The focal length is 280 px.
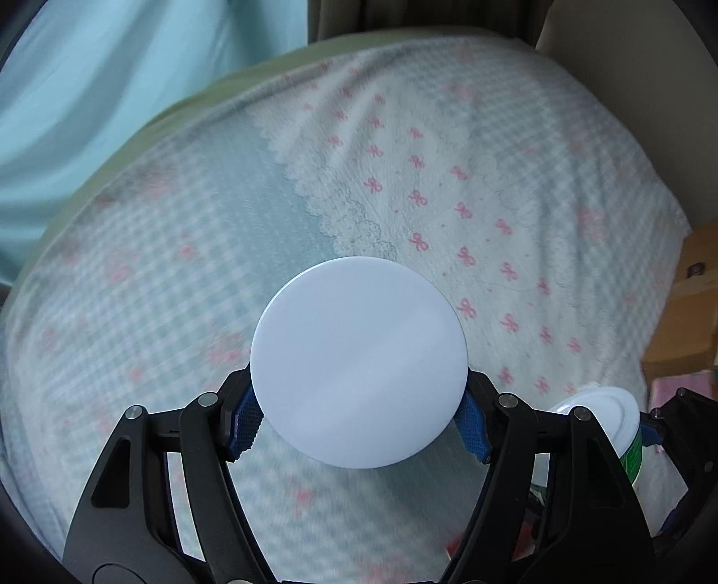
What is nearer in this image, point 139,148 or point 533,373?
point 533,373

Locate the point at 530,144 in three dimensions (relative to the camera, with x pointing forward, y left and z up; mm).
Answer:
(238, -189, 145)

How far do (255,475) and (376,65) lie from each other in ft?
1.40

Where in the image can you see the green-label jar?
(614, 422)

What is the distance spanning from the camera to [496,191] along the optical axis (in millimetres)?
216

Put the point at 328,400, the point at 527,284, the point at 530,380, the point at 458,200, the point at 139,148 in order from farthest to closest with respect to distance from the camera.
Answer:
1. the point at 139,148
2. the point at 458,200
3. the point at 527,284
4. the point at 530,380
5. the point at 328,400

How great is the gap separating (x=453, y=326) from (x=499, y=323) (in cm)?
12.5

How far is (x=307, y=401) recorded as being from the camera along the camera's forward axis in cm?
7.5

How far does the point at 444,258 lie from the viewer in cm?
19.8

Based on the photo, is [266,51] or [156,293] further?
[266,51]

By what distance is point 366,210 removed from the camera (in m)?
0.21

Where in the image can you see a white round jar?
[359, 360]

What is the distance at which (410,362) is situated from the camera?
0.08 m

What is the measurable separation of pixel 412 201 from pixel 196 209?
0.19 m

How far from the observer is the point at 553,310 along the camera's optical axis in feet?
0.60

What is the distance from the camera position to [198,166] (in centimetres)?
22.4

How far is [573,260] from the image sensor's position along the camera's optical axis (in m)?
0.20

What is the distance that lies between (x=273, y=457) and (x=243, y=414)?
0.11 meters

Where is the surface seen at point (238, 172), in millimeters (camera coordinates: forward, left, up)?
(221, 110, 94)
